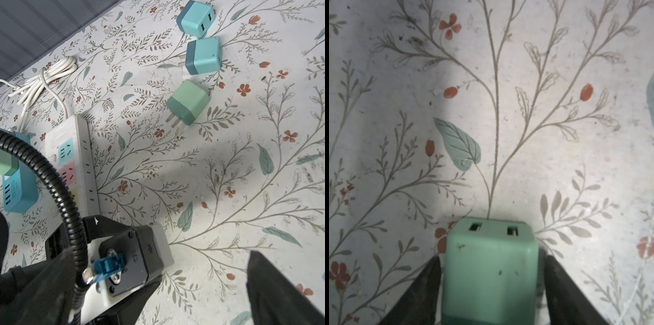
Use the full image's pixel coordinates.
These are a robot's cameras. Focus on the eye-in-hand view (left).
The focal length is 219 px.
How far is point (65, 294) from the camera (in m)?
0.078
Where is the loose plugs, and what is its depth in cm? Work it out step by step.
Pixel: (187, 102)
Edges: (172, 95), (197, 116)
Apparent span = √((197 - 172)² + (116 - 95)²) = 33 px
True span ≈ 4.5 cm
Distance = focal length × true span / apparent span = 219 × 4.5 / 33 = 29.9 cm
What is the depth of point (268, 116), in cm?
25.8
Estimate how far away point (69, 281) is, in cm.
8.1
